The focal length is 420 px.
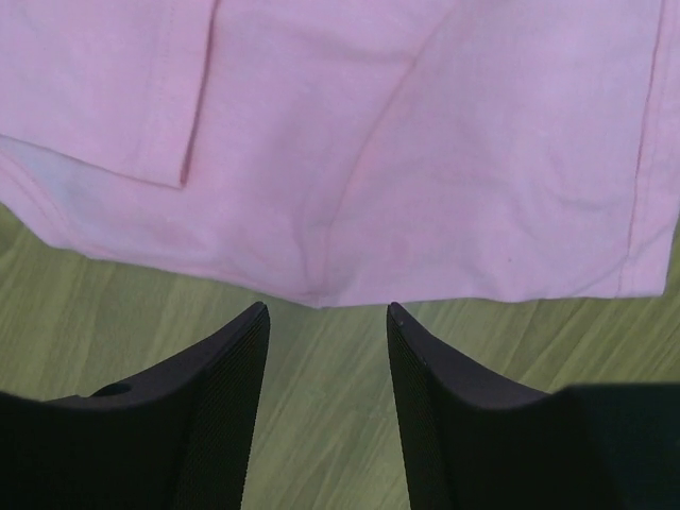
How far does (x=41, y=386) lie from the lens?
241 millimetres

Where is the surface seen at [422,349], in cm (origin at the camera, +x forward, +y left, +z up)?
(9.8, -1.9, -2.1)

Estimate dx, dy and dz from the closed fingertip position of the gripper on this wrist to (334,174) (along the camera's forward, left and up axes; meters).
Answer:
(0.057, -0.001, 0.059)

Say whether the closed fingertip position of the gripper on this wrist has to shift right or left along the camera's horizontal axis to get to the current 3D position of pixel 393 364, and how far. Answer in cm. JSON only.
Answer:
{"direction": "right", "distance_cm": 2.2}

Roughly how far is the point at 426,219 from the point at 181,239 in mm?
127

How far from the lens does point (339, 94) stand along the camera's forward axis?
0.196m

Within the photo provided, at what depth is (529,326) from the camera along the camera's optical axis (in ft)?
0.754

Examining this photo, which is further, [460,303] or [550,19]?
[460,303]

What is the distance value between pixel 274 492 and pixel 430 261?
178 millimetres

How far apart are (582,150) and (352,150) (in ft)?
0.372

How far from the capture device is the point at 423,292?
22.4 cm

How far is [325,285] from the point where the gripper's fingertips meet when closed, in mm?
74

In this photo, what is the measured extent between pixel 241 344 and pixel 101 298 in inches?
6.26

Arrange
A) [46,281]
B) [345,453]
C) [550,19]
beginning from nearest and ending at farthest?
1. [550,19]
2. [46,281]
3. [345,453]

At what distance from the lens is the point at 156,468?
0.061 meters

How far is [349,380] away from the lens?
0.240 meters

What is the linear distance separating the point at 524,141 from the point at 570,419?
0.194 metres

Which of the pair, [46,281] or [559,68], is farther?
[46,281]

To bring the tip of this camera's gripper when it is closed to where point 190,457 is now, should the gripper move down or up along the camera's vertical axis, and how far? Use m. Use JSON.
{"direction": "down", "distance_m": 0.019}

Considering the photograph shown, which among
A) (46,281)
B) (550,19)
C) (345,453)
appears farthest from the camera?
(345,453)

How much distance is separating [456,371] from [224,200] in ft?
0.523

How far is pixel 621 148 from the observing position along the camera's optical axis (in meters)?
0.202

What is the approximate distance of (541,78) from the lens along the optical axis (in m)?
0.193

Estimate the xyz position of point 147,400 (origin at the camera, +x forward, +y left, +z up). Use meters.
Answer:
(0.064, 0.030, -0.021)

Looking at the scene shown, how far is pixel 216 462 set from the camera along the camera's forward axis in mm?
87

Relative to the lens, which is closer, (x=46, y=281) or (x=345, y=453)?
(x=46, y=281)

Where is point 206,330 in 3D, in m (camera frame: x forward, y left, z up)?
(0.231, 0.076, -0.039)
